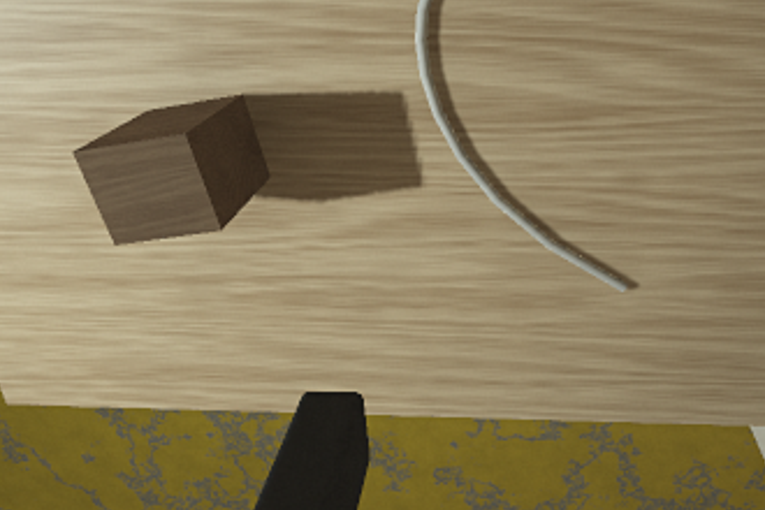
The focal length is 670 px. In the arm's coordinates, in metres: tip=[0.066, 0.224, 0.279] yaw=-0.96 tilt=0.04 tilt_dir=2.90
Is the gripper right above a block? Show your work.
Block: pixel (175, 170)
Spot straight below the gripper: (540, 82)
Offset right in the image: about -0.149 m
Offset up in the image: about -0.020 m
Image right, in the arm's axes = (cos(yaw), sin(yaw)) = (cos(-0.96), sin(-0.96)) = (0.574, -0.819)
Image up, in the arm's axes = (-sin(yaw), cos(yaw)) = (0.819, 0.574)
Move = offset right * image right + offset up * image up = -0.149 * (0.574, -0.819) + (-0.020) * (0.819, 0.574) = (-0.102, 0.111) m
Target = tip + move = (0.066, 0.224) + (-0.102, 0.111) = (-0.036, 0.335) m
Length of the move = sqrt((-0.102)^2 + 0.111^2) = 0.151 m
Lined up (within 0.02 m)? 0.151 >= 0.02, so no
